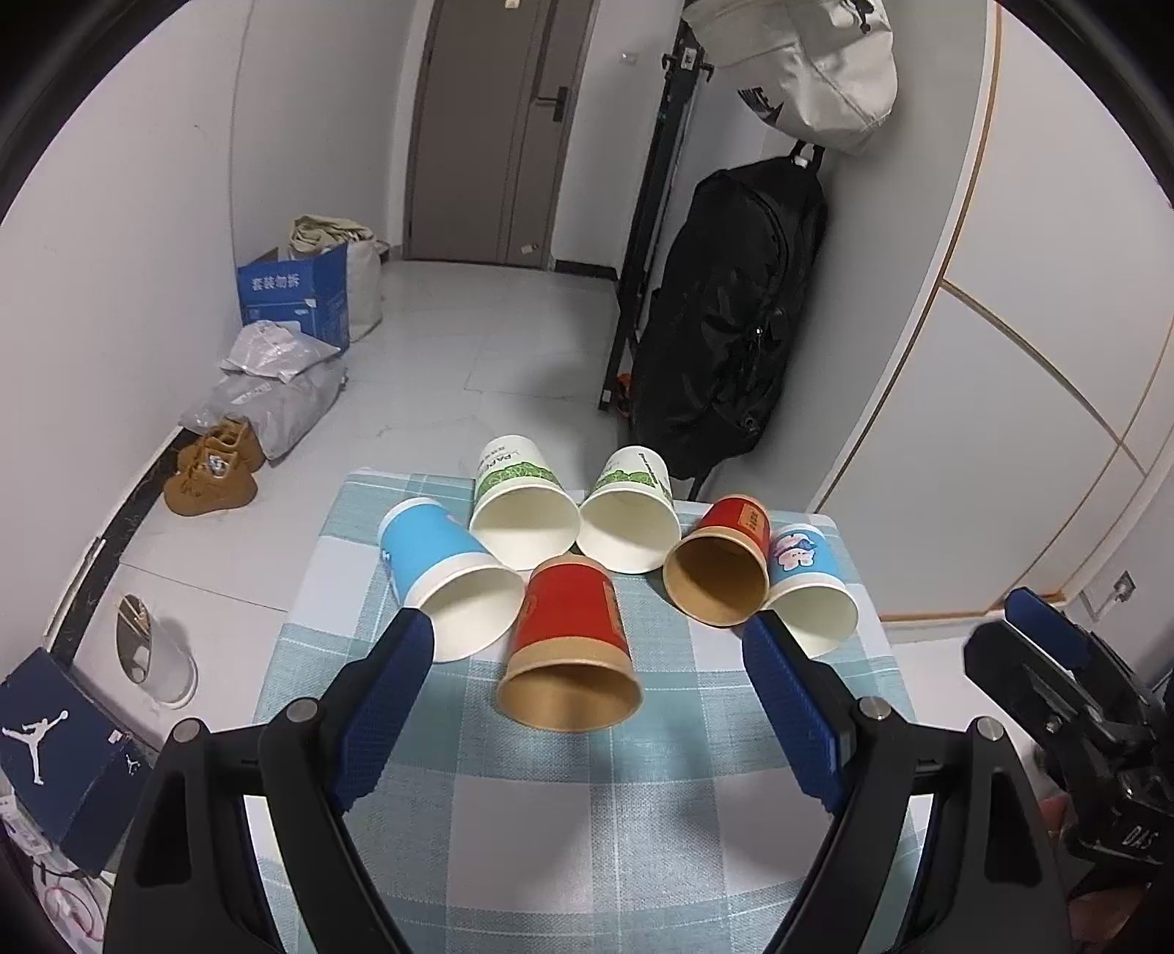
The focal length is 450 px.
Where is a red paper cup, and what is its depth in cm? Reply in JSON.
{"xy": [569, 677], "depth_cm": 24.2}
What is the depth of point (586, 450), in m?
1.147
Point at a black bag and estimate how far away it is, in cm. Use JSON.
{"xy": [723, 316], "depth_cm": 47.9}
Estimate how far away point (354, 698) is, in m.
0.071
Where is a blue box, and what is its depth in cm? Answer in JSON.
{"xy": [299, 289], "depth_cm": 96.5}
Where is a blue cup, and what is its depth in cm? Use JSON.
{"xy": [470, 597], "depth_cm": 27.4}
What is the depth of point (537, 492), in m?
0.283
